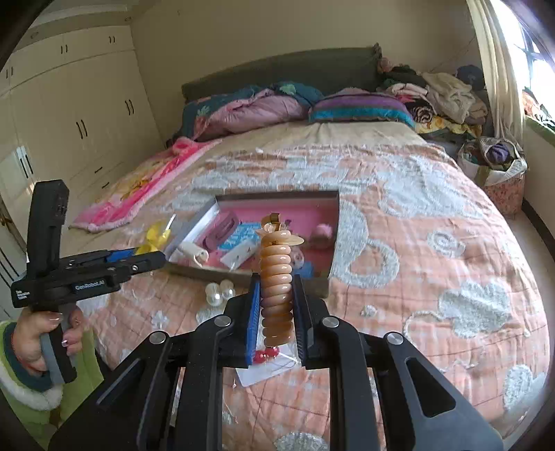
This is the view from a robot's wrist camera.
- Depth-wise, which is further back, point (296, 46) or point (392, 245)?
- Point (296, 46)
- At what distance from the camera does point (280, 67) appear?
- 1.62 m
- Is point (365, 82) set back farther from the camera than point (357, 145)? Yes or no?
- Yes
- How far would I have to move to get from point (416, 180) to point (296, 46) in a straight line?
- 2.05 m
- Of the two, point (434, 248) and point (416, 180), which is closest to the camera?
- Point (434, 248)
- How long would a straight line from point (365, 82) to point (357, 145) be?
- 1.36 m
